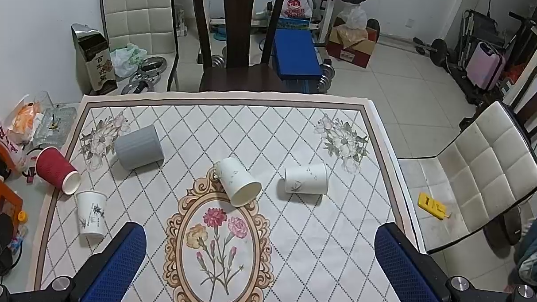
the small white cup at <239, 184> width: 59 millimeters
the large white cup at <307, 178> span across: 59 millimeters
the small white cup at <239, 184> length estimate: 104 millimeters
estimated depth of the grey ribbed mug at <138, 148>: 559 millimeters
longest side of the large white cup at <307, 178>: 91 millimeters
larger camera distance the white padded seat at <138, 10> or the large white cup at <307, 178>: the white padded seat
